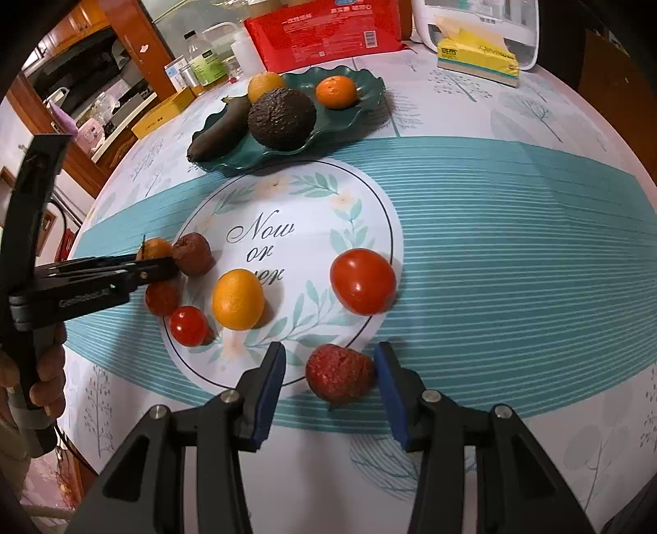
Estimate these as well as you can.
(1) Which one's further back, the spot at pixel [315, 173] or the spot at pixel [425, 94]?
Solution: the spot at pixel [425, 94]
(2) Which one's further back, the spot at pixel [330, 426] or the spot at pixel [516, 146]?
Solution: the spot at pixel [516, 146]
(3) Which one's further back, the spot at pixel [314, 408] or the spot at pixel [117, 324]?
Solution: the spot at pixel [117, 324]
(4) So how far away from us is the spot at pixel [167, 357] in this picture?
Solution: 15.7 cm
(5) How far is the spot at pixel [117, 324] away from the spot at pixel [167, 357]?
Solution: 9.9 cm
